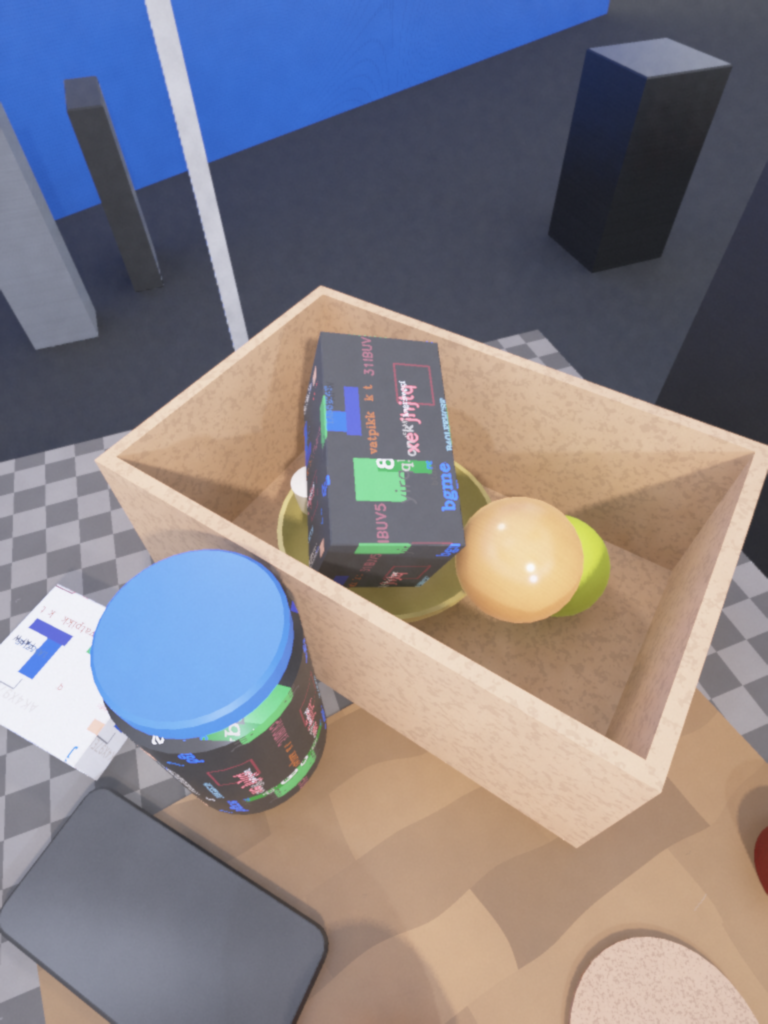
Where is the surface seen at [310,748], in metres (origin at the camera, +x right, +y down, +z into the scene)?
(-0.037, 0.119, 0.293)

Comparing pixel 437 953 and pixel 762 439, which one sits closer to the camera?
pixel 437 953

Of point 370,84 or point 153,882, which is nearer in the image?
point 153,882

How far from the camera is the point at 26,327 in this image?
1.560 m

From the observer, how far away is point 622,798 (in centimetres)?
22.6

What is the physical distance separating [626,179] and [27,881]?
1927mm

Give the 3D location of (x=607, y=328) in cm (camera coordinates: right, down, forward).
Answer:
(63.4, -52.0, 164.6)

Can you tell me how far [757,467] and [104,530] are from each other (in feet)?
1.386

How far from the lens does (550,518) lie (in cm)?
28.7

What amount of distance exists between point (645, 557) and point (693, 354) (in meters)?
0.402

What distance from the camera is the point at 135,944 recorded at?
0.270 meters

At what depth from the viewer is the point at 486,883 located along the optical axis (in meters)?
0.290

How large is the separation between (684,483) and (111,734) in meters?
0.358

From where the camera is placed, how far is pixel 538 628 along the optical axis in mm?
373

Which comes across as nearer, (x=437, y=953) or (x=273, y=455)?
(x=437, y=953)

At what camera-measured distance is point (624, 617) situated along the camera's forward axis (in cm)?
37.7

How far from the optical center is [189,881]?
0.285 m

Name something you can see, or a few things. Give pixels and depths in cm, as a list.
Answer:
- ball [520, 560]: 27.7 cm
- jar [213, 679]: 21.6 cm
